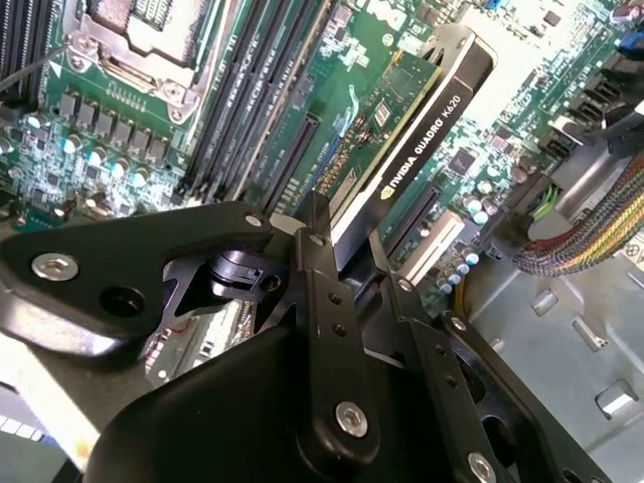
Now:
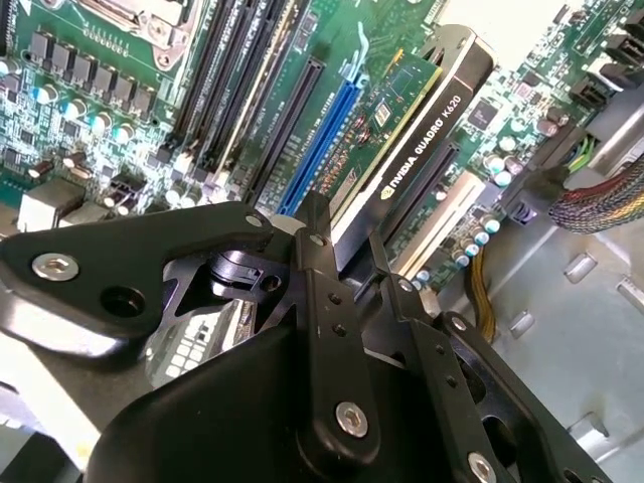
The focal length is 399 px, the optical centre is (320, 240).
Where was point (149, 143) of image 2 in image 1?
[162, 185]
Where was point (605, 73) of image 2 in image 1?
[566, 131]
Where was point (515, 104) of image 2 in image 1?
[490, 153]
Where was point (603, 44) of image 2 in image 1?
[565, 104]
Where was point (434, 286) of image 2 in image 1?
hidden
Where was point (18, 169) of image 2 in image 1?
[44, 207]
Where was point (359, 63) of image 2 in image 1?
[351, 119]
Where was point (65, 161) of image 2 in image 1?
[88, 201]
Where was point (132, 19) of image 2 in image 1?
[150, 82]
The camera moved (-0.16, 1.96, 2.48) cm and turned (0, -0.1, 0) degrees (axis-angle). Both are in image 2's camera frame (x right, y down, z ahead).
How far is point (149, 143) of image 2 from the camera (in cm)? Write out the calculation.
In image 1: (162, 185)
Lens distortion: small
Without the rotation = (162, 185) rotated by (0, 0.1, 0) degrees = (163, 185)
Parallax in y = 185 − 143 = 42 px
Pixels from centre = 185 − 240 = -55 px
Depth = (focal length × move down − pixels from centre × move ahead) / parallax = (399 × 1.96 − (-55) × 2.48) / 42 = (782.04 − (-136.4)) / 42 = 918.44 / 42 = 21.9 cm
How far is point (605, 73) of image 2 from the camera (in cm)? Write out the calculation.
In image 1: (566, 131)
Lens distortion: small
Without the rotation = (566, 131) rotated by (0, 0.1, 0) degrees = (567, 131)
Parallax in y = 131 − 73 = 58 px
Pixels from centre = 131 − 240 = -109 px
Depth = (focal length × move down − pixels from centre × move ahead) / parallax = (399 × 1.96 − (-109) × 2.48) / 58 = (782.04 − (-270.32)) / 58 = 1052.36 / 58 = 18.1 cm
